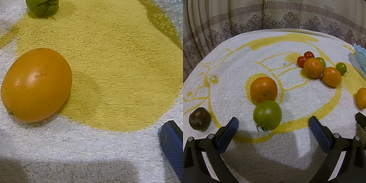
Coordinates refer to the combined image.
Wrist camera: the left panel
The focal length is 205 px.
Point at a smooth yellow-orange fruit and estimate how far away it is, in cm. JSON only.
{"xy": [36, 84], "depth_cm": 9.8}
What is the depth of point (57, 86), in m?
0.10
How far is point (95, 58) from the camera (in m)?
0.14
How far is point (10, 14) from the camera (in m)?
0.18
